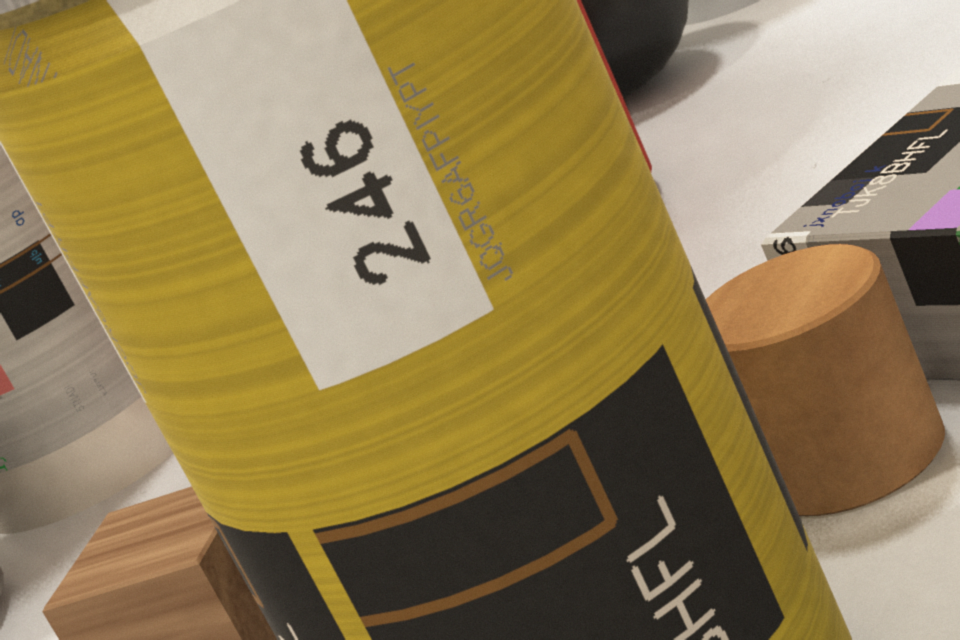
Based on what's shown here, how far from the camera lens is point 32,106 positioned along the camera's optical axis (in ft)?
0.611

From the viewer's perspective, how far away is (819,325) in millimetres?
266

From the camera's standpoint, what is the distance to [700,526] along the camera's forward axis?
0.673ft

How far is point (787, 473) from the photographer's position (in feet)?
0.910

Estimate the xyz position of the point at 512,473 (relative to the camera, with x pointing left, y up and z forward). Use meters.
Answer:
(-0.003, -0.016, 0.194)

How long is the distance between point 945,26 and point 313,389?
306 millimetres

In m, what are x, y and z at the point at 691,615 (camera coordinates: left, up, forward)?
(-0.023, -0.032, 0.205)

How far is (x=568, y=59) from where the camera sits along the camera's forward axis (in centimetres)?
19.7

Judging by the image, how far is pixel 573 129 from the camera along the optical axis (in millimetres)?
195

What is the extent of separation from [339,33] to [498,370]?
0.123 ft

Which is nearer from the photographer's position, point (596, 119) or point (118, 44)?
point (118, 44)

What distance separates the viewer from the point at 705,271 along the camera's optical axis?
15.10 inches

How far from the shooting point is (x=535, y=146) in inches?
7.50

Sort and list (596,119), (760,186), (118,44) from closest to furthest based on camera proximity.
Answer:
1. (118,44)
2. (596,119)
3. (760,186)

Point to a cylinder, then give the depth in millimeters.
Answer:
(830, 375), 268 millimeters

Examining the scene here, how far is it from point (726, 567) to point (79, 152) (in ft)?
0.269

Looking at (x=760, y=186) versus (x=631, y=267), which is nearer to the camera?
(x=631, y=267)
